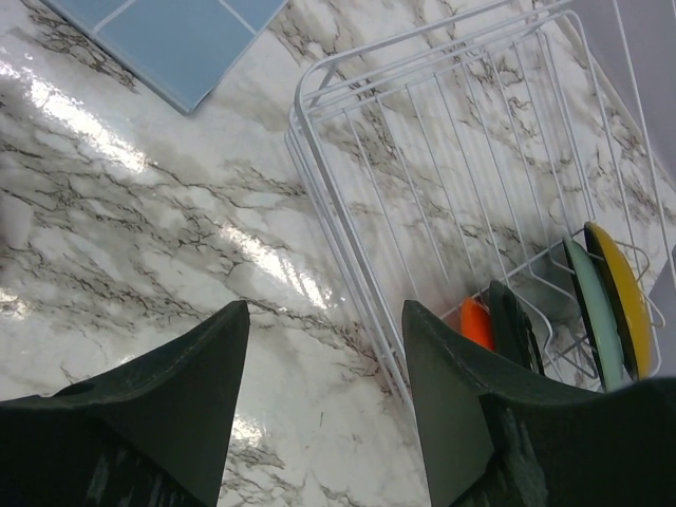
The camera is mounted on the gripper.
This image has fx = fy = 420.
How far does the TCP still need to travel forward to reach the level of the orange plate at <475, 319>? 3.3 inches
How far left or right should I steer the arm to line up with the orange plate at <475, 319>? 4.3 inches right
